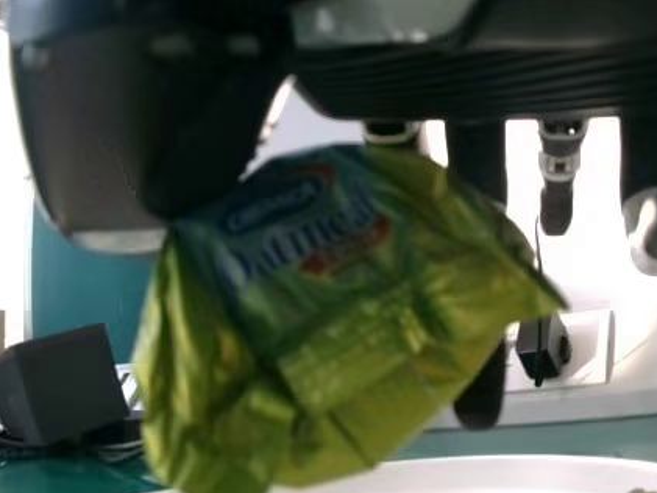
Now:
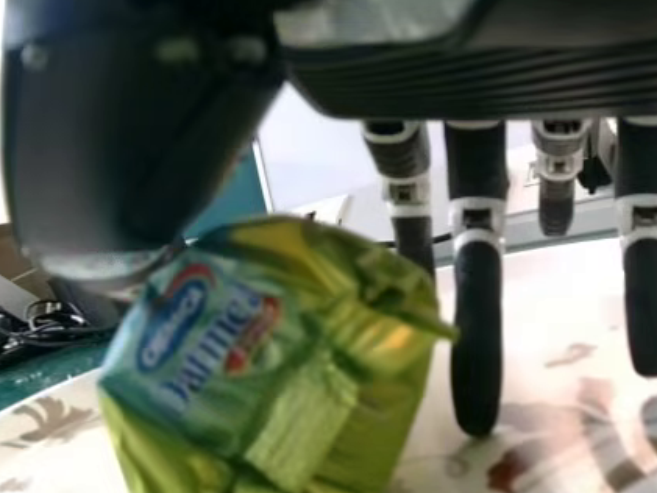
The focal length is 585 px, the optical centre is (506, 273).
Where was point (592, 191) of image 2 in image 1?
[538, 382]
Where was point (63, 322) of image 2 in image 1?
out of view
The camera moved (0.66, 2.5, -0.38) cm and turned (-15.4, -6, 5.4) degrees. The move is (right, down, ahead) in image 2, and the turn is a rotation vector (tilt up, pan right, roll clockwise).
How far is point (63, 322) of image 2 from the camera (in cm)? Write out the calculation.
Match in image 1: out of view, so can't triangulate
Depth by eye ≈ 64.2 cm
